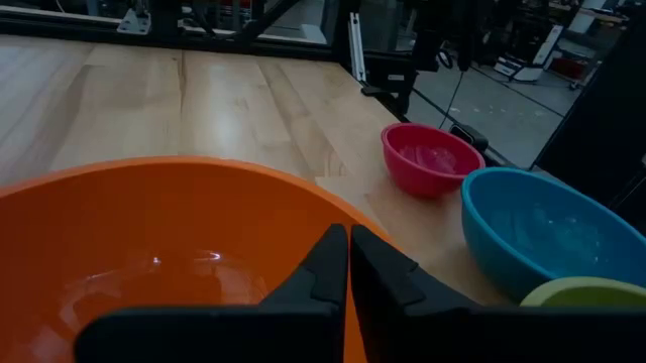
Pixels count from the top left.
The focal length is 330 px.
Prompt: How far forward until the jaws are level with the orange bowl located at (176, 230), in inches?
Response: 3.5 inches

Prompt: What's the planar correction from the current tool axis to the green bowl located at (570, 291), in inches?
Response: right by 5.3 inches / down by 2.7 inches

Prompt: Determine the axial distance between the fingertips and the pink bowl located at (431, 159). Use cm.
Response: 29.0 centimeters

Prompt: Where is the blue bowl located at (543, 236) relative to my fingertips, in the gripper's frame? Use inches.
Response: right by 7.8 inches / down by 3.8 inches / forward by 7.0 inches

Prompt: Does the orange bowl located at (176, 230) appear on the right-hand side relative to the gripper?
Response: no

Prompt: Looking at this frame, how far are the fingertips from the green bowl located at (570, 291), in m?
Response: 0.164 meters

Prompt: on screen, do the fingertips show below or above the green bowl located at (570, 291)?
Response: above

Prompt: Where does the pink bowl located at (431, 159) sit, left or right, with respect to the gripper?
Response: right

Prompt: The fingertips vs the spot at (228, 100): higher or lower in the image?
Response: lower

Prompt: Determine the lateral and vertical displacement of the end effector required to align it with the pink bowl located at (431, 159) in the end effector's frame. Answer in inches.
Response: right by 4.7 inches / down by 2.1 inches

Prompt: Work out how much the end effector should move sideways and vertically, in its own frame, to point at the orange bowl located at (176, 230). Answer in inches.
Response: left by 4.2 inches / down by 1.7 inches

